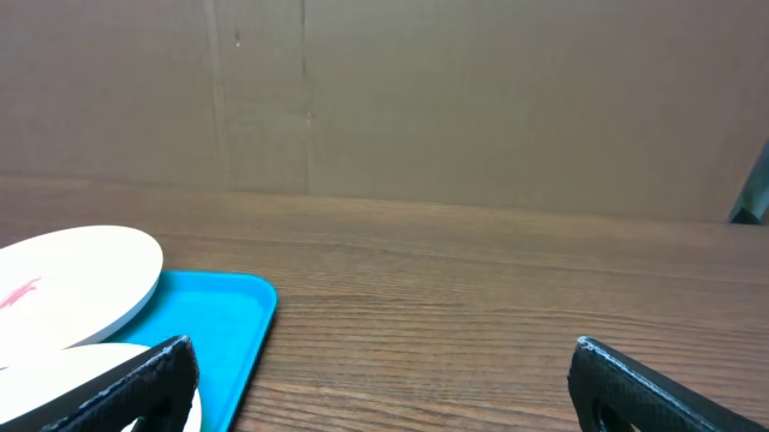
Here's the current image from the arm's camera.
Could you work out how far sideways the hand has to go to line up with the white plate at (78, 271)?
A. left by 316 mm
B. right by 316 mm
Answer:
A
Robot self-check: advance 400 mm in gripper direction; still short of the white plate at (78, 271)?
A. No
B. Yes
Answer:
A
From the jaws, how far left or right is the tray at (212, 306)?
A. right by 167 mm
B. left by 167 mm
Answer:
B
Tell me the along-axis distance from the gripper's tips to the tray at (212, 306).
A. 139 mm
B. 82 mm
C. 235 mm
Answer:
C
